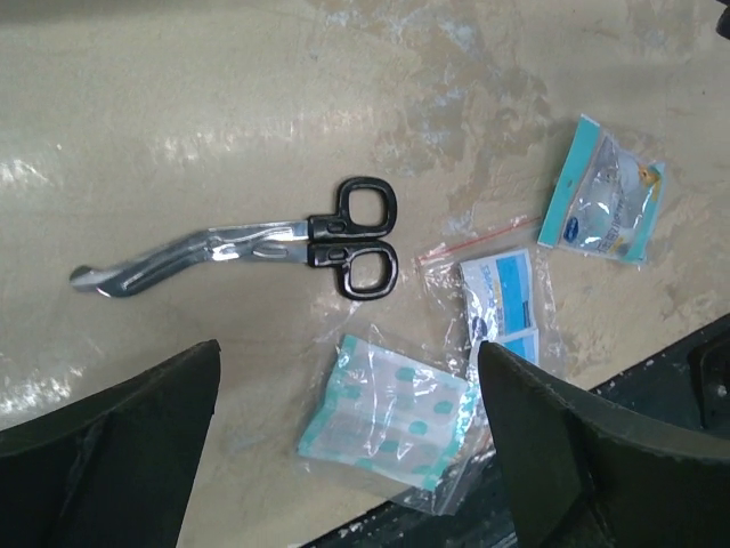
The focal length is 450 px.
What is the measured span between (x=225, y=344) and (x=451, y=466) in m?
0.150

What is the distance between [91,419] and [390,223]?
16.6 cm

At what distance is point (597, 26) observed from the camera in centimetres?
27.9

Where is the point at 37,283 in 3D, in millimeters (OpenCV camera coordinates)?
(-130, 2, 171)

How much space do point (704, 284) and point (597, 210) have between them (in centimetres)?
15.4

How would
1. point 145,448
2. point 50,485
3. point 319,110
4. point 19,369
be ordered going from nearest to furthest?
point 50,485 < point 145,448 < point 19,369 < point 319,110

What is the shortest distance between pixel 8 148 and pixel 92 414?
5.32 inches

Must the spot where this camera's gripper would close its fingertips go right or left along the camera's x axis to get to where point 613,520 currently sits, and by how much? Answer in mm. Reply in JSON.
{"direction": "right", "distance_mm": 46}

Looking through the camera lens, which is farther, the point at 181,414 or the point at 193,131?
the point at 193,131

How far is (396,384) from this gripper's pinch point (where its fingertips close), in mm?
97

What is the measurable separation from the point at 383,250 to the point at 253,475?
127mm

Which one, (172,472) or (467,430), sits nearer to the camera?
(172,472)

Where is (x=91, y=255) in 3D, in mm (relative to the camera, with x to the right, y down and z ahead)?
(-113, -9, 178)

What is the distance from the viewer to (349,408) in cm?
22.9

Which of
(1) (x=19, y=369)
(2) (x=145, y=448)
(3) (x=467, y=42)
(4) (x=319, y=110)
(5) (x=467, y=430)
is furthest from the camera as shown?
(5) (x=467, y=430)

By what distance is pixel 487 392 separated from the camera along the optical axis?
0.137 m

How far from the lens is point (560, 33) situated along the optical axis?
26.7cm

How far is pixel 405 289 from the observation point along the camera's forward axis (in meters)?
0.240

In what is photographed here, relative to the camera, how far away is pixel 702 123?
0.334 meters

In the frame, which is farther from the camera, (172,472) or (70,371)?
(70,371)

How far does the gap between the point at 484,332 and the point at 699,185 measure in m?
0.233

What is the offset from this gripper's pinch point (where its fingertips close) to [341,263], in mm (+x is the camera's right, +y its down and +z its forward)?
(-7, -31, 70)

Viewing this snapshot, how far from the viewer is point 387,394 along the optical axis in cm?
23.6

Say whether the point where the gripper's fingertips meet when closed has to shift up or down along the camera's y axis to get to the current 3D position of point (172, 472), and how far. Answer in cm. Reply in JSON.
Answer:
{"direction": "down", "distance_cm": 2.4}

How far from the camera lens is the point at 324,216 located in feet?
0.700

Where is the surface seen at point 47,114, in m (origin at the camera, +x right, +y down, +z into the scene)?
(-0.123, -0.062, 0.167)

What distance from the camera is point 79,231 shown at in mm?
175
